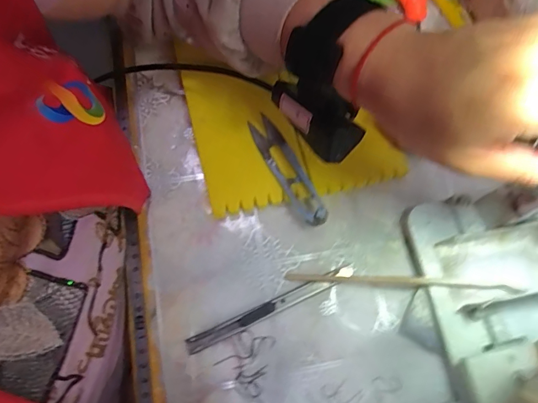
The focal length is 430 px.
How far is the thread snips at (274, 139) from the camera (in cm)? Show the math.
Opposite edges: (261, 114), (324, 223)
Actual span across the line of sight ~ 10.0 cm
Apparent span = sqrt((324 - 261)**2 + (223 - 114)**2) = 126 px
Depth = focal length * actual span / apparent span = 430 * 10.0 / 126 = 34.1 cm
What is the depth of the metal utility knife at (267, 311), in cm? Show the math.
Opposite edges: (186, 348), (352, 268)
Actual span across the line of sight ~ 13.7 cm
Apparent span = sqrt((352 - 186)**2 + (348 - 268)**2) = 184 px
Depth = focal length * actual span / apparent span = 430 * 13.7 / 184 = 32.0 cm
